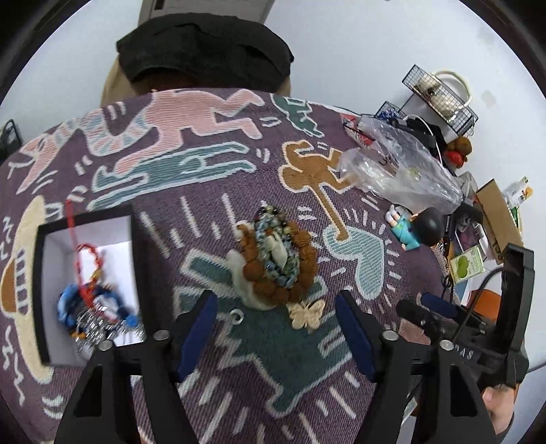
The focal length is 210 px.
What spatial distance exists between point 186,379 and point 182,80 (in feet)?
1.932

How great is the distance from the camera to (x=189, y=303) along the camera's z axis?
172mm

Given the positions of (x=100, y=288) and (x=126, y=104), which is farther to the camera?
(x=126, y=104)

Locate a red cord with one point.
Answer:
[82,263]

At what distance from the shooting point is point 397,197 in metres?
0.295

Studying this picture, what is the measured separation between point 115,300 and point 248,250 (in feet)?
0.441

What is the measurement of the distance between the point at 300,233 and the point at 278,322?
0.099m

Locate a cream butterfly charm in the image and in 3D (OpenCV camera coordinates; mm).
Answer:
(306, 314), at (32, 78, 201)

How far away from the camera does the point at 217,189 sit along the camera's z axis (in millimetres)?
238

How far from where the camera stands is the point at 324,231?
0.873 feet

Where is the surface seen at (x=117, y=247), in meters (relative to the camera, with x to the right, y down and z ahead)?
(-0.154, 0.010, 0.164)

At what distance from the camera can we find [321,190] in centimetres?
30.1

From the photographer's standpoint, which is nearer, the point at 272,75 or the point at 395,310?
the point at 395,310

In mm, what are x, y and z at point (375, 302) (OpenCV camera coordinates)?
(131, 85, 243)

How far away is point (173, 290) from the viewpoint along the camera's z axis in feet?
0.562

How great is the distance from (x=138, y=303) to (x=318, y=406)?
0.628ft

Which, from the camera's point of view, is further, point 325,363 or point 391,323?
point 391,323

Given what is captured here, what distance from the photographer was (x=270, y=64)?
0.405 m

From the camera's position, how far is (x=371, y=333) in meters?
0.076

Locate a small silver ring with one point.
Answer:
(236, 316)
